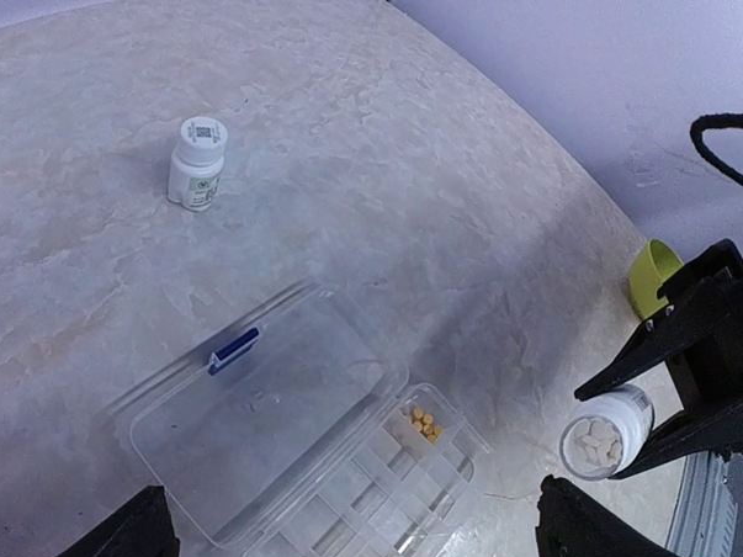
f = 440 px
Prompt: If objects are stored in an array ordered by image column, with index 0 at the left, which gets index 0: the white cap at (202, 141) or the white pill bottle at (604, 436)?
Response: the white cap

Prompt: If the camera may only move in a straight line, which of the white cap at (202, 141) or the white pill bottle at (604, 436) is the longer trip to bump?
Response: the white cap

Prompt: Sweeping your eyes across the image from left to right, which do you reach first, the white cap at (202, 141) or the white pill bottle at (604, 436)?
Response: the white cap

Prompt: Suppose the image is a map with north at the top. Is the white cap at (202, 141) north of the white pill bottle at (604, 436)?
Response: yes

